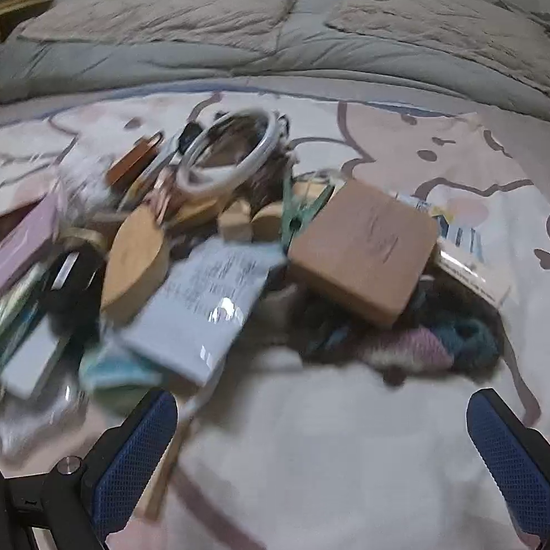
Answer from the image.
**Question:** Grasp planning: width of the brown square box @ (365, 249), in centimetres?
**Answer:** Approx. 6.2 cm

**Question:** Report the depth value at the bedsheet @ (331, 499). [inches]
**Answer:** Approx. 5.1 in

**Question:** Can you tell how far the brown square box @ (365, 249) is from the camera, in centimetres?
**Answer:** Approx. 17.2 cm

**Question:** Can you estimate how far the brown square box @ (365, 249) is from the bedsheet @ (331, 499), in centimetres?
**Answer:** Approx. 12.0 cm

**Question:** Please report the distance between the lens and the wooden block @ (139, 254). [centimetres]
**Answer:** Approx. 15.5 cm

